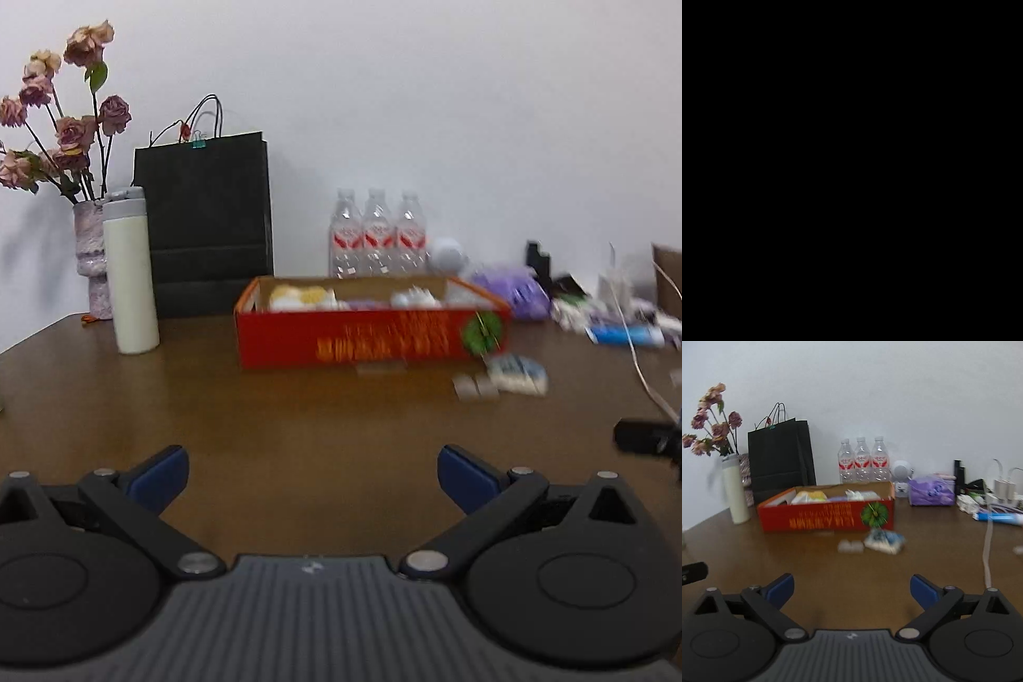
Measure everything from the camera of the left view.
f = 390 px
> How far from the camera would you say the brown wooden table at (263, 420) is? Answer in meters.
The brown wooden table at (263, 420) sits about 0.332 m away.
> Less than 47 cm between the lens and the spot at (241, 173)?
No.
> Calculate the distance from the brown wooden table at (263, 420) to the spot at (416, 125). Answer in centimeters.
approx 67.9 cm
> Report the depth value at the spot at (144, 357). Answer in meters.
Maybe 0.475 m.
